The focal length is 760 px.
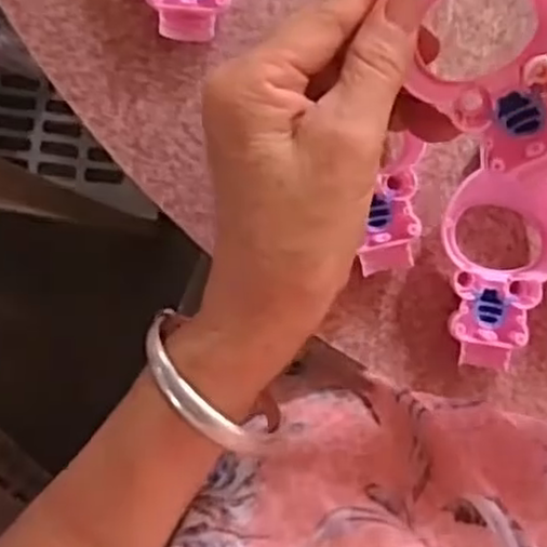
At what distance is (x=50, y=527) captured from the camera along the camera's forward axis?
0.292 meters

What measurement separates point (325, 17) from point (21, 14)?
6.91 inches

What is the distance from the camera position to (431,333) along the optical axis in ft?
1.185

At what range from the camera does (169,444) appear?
26.8cm

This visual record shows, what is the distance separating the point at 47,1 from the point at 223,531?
0.242m

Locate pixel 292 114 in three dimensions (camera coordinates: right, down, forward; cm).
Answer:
(0.7, -5.1, 24.0)

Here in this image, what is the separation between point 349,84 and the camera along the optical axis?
0.237 meters

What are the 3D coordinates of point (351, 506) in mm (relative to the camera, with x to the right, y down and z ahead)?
(31, 89, 298)

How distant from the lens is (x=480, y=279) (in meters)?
0.350

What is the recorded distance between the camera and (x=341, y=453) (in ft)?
1.088

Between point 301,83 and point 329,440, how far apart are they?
0.547 feet

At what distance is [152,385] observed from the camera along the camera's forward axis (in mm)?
265

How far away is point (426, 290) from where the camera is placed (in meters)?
0.361

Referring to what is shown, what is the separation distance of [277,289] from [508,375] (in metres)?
0.173

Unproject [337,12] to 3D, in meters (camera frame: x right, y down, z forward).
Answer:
(0.021, -0.086, 0.244)

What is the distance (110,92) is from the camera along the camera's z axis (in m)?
0.357
